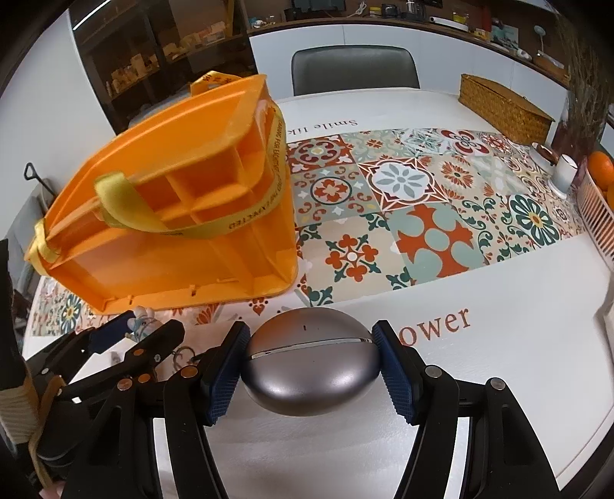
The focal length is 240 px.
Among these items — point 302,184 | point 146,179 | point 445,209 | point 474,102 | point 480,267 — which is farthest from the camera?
point 474,102

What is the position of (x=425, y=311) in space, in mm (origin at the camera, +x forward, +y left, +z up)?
(182, -97, -40)

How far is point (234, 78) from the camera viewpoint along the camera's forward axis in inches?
7.51

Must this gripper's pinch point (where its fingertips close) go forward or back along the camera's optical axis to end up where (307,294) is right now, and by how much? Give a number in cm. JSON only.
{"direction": "forward", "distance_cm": 7.7}

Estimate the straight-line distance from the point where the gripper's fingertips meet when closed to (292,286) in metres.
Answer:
0.087

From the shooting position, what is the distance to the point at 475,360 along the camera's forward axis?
0.150 metres

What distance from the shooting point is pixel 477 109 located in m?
0.393

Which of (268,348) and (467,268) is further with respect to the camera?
(467,268)

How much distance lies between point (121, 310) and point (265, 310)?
181mm

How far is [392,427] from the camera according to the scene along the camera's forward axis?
13.6 cm

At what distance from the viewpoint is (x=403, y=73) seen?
490 millimetres

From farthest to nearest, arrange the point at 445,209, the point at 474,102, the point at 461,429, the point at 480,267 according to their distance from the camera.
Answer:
the point at 474,102, the point at 445,209, the point at 480,267, the point at 461,429

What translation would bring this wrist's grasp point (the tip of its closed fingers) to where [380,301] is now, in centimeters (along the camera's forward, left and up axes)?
(6.4, -5.8, 0.6)

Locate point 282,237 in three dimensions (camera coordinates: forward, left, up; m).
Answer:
(0.196, 0.024, 0.023)

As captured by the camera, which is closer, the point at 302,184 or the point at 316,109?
the point at 302,184

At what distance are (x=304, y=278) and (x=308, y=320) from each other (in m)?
0.114

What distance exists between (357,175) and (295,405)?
27.6 centimetres

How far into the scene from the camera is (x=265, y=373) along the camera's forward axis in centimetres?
8.8

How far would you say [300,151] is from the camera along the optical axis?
1.116 ft

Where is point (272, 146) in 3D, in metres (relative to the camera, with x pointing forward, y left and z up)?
(0.160, 0.029, 0.088)

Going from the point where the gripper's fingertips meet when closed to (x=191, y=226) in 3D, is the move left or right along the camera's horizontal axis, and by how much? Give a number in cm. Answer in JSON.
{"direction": "left", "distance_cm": 6.2}

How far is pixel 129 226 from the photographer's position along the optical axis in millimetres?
94

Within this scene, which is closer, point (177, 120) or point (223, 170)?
point (223, 170)

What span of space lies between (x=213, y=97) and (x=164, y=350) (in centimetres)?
25.1

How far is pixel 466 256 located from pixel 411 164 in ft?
0.530

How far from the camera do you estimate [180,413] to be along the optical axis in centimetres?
5.2

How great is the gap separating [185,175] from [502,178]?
403 millimetres
